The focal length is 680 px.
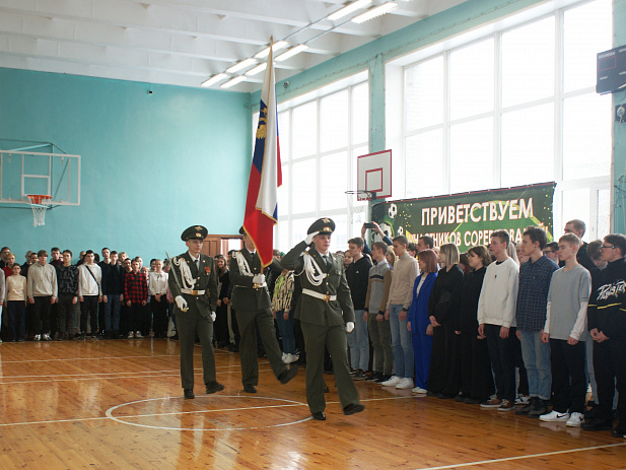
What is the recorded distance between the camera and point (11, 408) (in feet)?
22.2

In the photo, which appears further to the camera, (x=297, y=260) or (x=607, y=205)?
(x=607, y=205)

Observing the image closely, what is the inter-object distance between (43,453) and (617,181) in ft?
26.4

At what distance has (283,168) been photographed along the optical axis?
1824 cm

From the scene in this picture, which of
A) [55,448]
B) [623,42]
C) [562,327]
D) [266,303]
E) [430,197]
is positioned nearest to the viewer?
[55,448]

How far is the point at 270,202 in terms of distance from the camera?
7351mm

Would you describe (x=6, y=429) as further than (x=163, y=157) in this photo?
No

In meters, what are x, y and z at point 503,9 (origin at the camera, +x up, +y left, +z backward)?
(3.82, -3.23, -11.63)

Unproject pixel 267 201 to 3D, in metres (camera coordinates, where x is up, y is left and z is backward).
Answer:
(0.36, 0.49, -7.33)

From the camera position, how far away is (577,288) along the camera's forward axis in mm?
6383

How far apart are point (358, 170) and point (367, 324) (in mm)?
5947

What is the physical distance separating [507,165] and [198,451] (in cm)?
860

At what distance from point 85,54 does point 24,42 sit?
4.46 feet

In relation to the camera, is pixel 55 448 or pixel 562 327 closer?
pixel 55 448

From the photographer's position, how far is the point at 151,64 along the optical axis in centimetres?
1687

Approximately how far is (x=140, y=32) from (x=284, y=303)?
821cm

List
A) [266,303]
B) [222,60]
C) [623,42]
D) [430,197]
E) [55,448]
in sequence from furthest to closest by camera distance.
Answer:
[222,60]
[430,197]
[623,42]
[266,303]
[55,448]

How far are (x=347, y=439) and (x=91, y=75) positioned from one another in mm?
14682

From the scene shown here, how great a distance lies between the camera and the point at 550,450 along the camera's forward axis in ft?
17.7

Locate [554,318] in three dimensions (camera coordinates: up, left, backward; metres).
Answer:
(-0.79, -2.28, -6.49)

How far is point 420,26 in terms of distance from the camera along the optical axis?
1336 cm

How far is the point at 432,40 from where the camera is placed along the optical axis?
13076 mm

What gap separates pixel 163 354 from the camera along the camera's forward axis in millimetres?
11837
